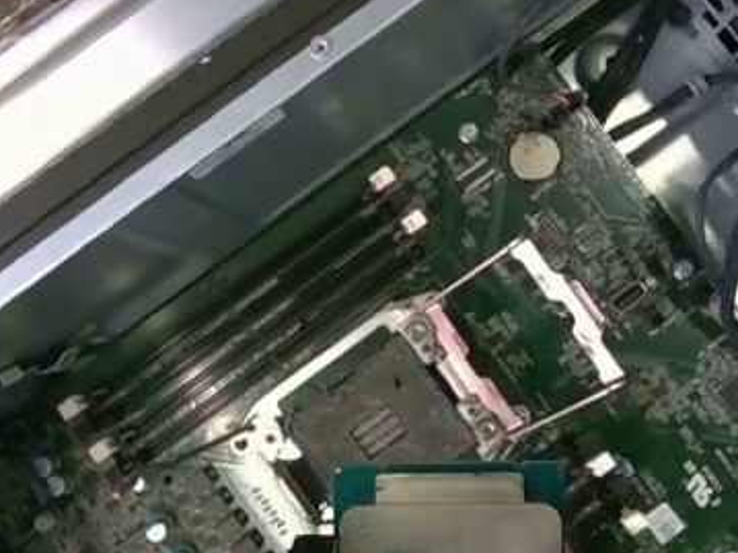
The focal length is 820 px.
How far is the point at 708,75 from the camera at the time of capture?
0.330m

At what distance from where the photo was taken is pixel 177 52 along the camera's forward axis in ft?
1.186

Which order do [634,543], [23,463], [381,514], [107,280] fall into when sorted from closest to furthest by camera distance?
[381,514] < [107,280] < [634,543] < [23,463]

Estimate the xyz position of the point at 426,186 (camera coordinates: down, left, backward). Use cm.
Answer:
(-3.6, -2.3, -32.6)

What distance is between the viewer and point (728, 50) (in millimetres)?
324

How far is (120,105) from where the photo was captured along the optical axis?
363 mm

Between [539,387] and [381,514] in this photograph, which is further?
[539,387]

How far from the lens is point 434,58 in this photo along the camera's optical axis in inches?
10.62

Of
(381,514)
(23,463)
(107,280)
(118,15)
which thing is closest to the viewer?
(381,514)

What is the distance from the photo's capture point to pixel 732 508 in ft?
1.026

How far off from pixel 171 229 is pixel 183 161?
76 mm

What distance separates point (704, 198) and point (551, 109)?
7.4cm

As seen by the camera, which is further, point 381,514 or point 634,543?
point 634,543

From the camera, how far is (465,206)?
32.5cm

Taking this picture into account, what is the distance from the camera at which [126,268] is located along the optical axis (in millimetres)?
269

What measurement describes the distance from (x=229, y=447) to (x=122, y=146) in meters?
0.174

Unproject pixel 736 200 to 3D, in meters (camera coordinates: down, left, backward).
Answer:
(-0.032, -0.153, -0.331)

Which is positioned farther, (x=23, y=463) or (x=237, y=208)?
(x=23, y=463)

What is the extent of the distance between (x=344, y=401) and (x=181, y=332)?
0.230 ft

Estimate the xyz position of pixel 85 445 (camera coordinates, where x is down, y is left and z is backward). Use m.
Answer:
(0.064, 0.108, -0.318)

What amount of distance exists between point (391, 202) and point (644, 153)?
0.365ft

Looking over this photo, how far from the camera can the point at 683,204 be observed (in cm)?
33.2

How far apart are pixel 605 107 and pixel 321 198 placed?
0.123m
